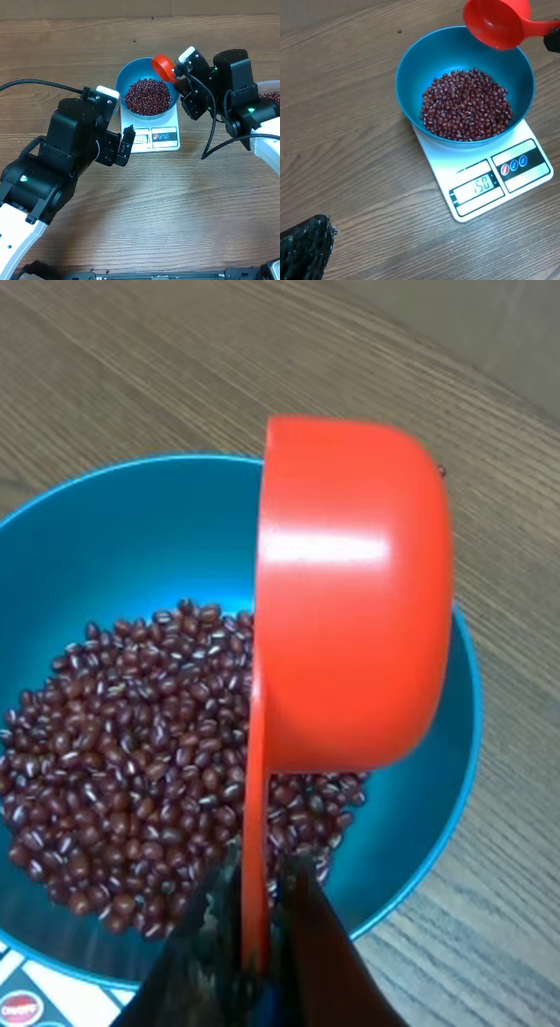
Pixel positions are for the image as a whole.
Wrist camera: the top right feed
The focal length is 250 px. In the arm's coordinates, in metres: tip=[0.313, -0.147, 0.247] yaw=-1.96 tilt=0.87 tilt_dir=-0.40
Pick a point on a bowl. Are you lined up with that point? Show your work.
Bowl: at (409, 74)
Spot straight below the gripper: (453, 246)
Offset right in the image ≈ -0.059 m
Offset up in the image ≈ 0.205 m
Image right, in the arm's axes = (cos(yaw), sin(yaw)) = (cos(-1.96), sin(-1.96)) = (-0.379, -0.925)
Image up, in the arm's axes = (-sin(yaw), cos(yaw)) = (0.925, -0.379)
Move = offset right * image right + offset up * image up = -0.059 * (-0.379, -0.925) + 0.205 * (0.925, -0.379) = (0.212, -0.023) m
Target = tip + move = (0.313, -0.147) + (0.212, -0.023) = (0.525, -0.170) m
Distance to move = sqrt(0.212^2 + (-0.023)^2) = 0.213 m
Lined up (within 0.02 m)? 0.213 >= 0.02, so no
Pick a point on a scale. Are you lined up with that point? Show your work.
Scale: at (517, 168)
Spot straight below the gripper: (453, 246)
Offset right in the image ≈ 0.088 m
Offset up in the image ≈ 0.100 m
Image right, in the arm's axes = (cos(yaw), sin(yaw)) = (cos(-1.96), sin(-1.96)) = (-0.379, -0.925)
Image up, in the arm's axes = (-sin(yaw), cos(yaw)) = (0.925, -0.379)
Move = offset right * image right + offset up * image up = 0.088 * (-0.379, -0.925) + 0.100 * (0.925, -0.379) = (0.059, -0.119) m
Target = tip + move = (0.313, -0.147) + (0.059, -0.119) = (0.372, -0.266) m
Distance to move = sqrt(0.059^2 + (-0.119)^2) = 0.133 m
Lined up (within 0.02 m)? 0.133 >= 0.02, so no
